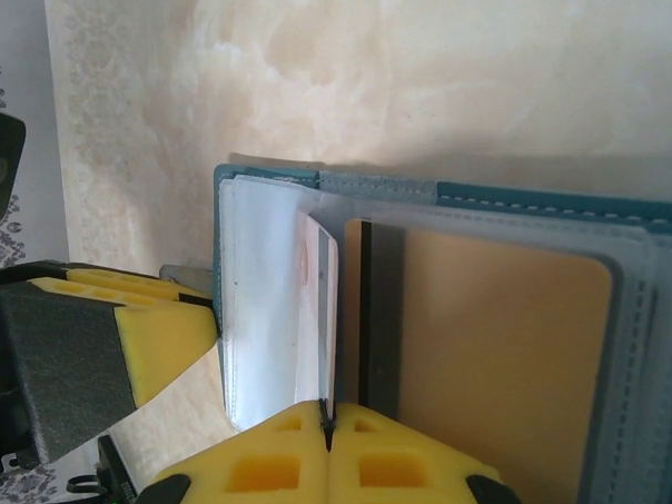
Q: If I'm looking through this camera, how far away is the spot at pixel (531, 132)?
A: 78 millimeters.
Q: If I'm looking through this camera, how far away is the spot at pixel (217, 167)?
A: 172 millimeters.
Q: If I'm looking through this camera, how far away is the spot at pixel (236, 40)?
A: 151 millimeters.
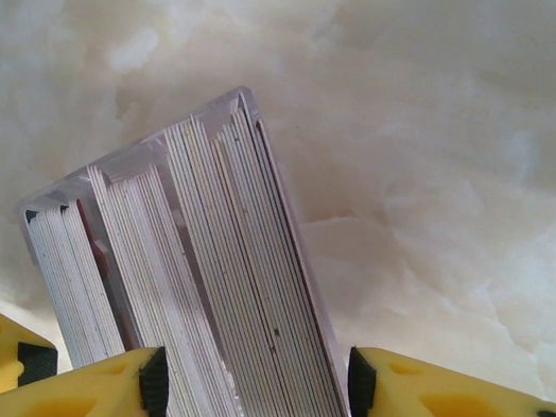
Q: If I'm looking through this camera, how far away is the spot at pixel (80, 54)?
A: 185 millimeters.
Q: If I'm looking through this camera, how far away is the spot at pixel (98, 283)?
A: 122 millimeters.
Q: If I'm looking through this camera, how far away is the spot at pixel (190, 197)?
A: 105 millimeters.
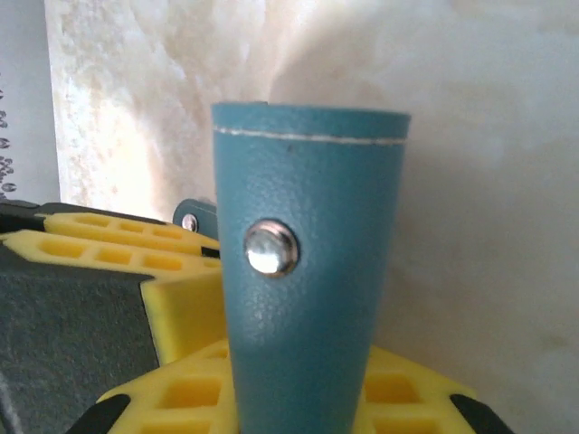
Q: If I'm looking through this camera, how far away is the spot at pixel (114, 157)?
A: 240 millimeters.
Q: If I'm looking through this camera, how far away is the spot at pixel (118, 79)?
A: 213 millimeters.
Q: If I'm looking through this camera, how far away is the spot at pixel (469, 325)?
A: 75 millimeters.
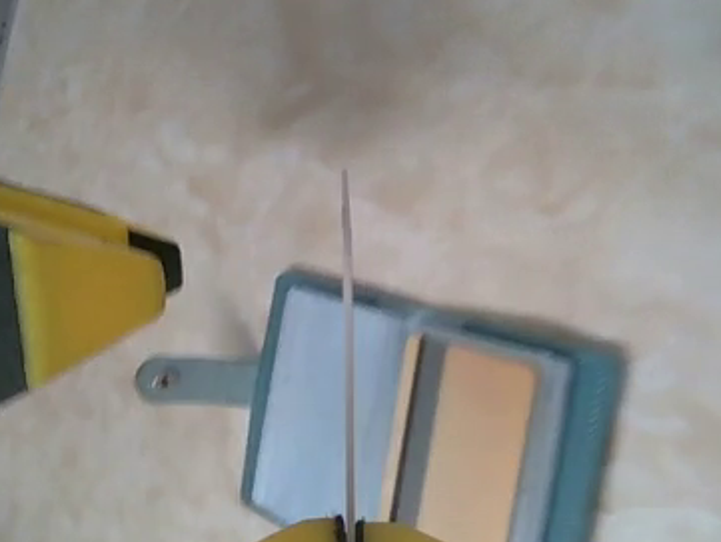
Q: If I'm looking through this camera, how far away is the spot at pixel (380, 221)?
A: 312 millimeters.
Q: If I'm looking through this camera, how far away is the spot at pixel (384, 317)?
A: 298 millimeters.
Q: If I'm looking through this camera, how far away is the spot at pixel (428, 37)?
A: 303 millimeters.
